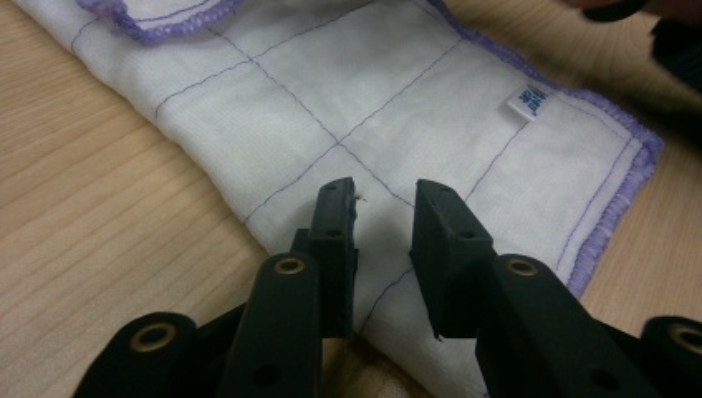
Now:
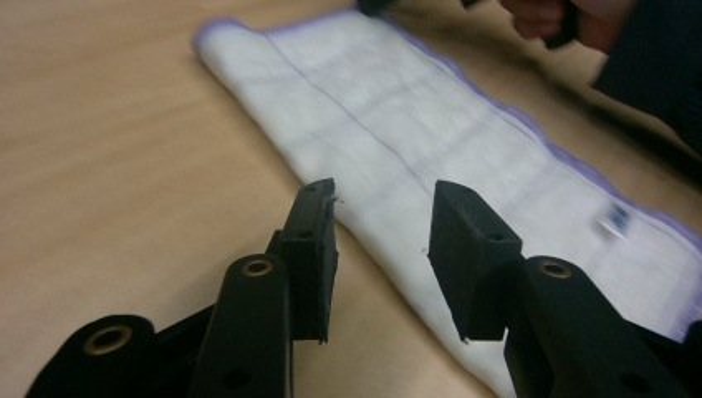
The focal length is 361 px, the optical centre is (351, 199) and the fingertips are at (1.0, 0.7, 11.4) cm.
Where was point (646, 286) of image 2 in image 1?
[562, 176]
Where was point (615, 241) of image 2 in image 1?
[524, 124]
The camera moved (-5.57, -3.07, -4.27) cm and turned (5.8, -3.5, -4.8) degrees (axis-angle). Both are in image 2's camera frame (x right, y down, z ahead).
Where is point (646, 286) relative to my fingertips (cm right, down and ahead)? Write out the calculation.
Same point in image 1: (562, 176)
Lens distortion: small
Without the rotation = (562, 176) rotated by (-5.8, 3.5, 4.8) degrees = (593, 232)
Shift in y = 232 - 286 = -54 px
Pixels from centre = 232 - 199 = 33 px
Depth = (focal length * move down - pixels from centre * move ahead) / shift = (361 * (-3.07) - 33 * (-4.27)) / (-54) = (-1108.27 - (-140.91)) / (-54) = -967.36 / (-54) = 17.9 cm
Right of the camera ≈ 14.8 cm
Down from the camera ≈ 4.3 cm
From the fingertips = (right, down, depth) - fingertips = (14.8, 4.3, 17.9) - (1.0, 0.7, 11.4) = (13.8, 3.6, 6.5) cm
Between the fingers? no
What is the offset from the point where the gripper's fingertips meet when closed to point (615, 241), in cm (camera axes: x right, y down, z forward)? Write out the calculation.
Same point in image 1: (524, 124)
Lens distortion: small
Without the rotation = (524, 124) rotated by (-5.8, 3.5, 4.8) degrees = (554, 175)
Shift in y = 175 - 241 = -66 px
Pixels from centre = 175 - 199 = -24 px
Depth = (focal length * move down - pixels from centre * move ahead) / shift = (361 * (-3.07) - (-24) * (-4.27)) / (-66) = (-1108.27 - 102.48) / (-66) = -1210.75 / (-66) = 18.3 cm
Right of the camera = (x - centre x) * depth / focal length = (615 - 351) * 18.3 / 361 = 13.4 cm
Down from the camera = (y - centre y) * depth / focal length = (241 - 199) * 18.3 / 361 = 2.1 cm
From the fingertips = (right, down, depth) - fingertips = (13.4, 2.1, 18.3) - (1.0, 0.7, 11.4) = (12.4, 1.4, 6.9) cm
Between the fingers? no
